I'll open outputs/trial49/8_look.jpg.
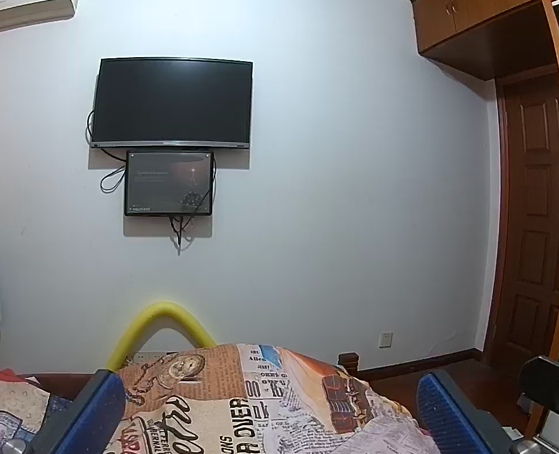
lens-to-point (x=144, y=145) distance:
4.9 feet.
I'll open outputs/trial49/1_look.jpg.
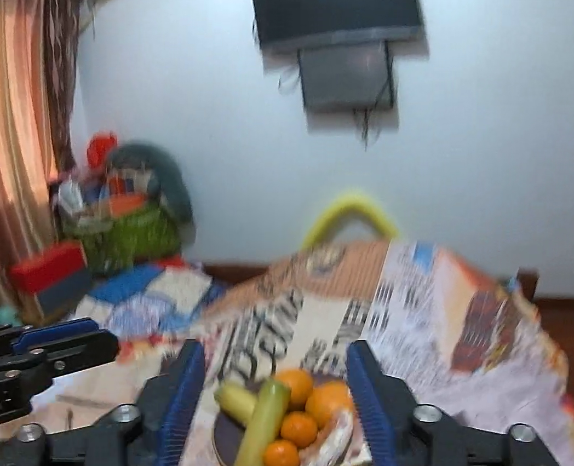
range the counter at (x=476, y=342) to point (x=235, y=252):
5.1 feet.
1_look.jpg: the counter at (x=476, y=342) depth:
1.6 feet.
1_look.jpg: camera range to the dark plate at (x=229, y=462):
1.0 feet.
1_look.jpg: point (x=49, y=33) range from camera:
4.9 feet.
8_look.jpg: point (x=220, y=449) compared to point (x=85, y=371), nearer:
Point (x=220, y=449).
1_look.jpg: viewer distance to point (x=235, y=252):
6.2 feet.
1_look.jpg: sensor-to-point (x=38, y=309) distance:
3.1 feet.
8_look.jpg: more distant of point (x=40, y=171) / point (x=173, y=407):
Point (x=40, y=171).
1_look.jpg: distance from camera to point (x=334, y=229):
5.4 feet.
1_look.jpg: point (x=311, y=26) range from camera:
4.3 feet.
